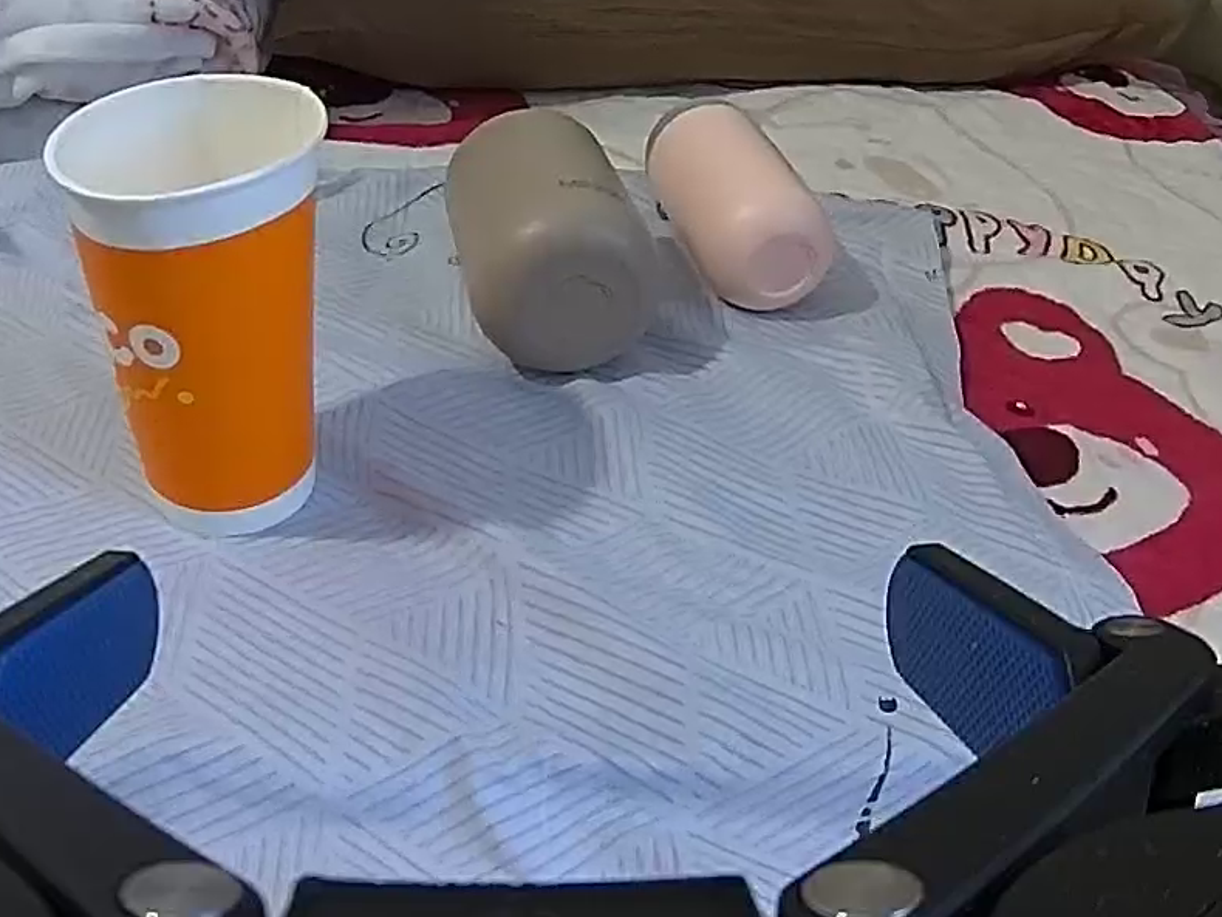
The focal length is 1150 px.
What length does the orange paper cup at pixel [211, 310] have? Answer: 148 millimetres.
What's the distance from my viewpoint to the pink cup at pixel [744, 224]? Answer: 474 millimetres.
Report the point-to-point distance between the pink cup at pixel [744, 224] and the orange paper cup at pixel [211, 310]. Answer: 244 millimetres.
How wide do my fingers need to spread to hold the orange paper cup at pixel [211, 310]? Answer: 66 millimetres.
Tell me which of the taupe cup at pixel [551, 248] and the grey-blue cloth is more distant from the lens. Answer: The taupe cup.
